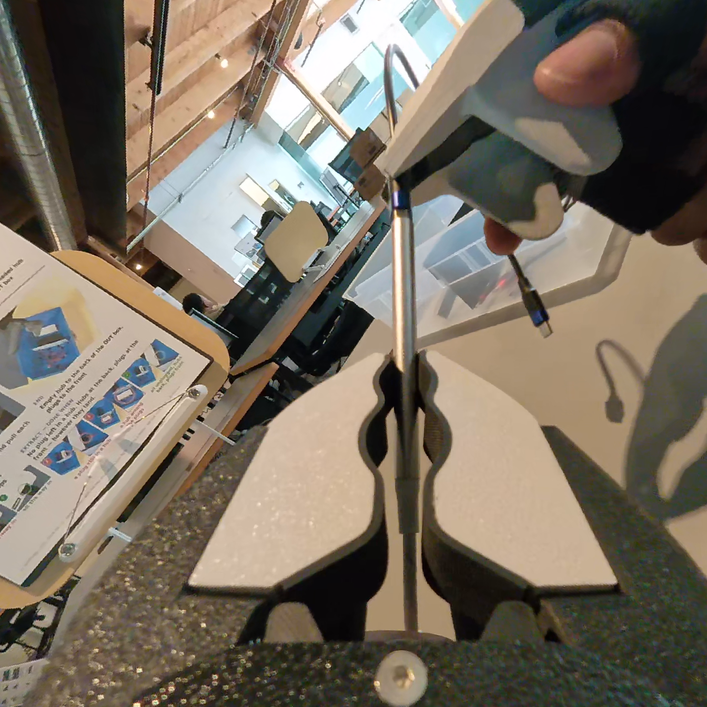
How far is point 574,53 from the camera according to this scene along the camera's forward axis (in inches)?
4.69

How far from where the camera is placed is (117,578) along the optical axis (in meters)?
0.07

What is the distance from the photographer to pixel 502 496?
72mm

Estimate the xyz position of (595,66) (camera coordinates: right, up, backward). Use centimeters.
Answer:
(6.8, 7.9, -11.8)

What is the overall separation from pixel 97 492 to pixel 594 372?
0.49 metres

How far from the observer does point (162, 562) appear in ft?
0.22

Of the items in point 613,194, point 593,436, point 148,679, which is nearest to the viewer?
point 148,679

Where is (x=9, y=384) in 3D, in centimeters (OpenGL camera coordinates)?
(-34.9, -3.8, -48.8)

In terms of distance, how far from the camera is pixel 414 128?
0.14 meters

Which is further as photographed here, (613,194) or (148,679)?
(613,194)

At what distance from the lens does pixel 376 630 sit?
25.6 cm

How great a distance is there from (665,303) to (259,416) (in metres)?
1.65

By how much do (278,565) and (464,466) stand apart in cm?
3.8

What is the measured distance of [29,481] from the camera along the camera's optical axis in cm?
46.5

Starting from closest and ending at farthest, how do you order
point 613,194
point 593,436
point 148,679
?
point 148,679
point 613,194
point 593,436

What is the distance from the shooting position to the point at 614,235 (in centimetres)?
34.0

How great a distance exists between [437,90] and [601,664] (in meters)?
0.14

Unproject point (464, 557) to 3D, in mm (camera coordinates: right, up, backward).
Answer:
(18, -33, -62)

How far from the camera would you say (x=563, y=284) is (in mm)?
346

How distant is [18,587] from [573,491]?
54.9 cm

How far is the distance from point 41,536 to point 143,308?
25.9 centimetres
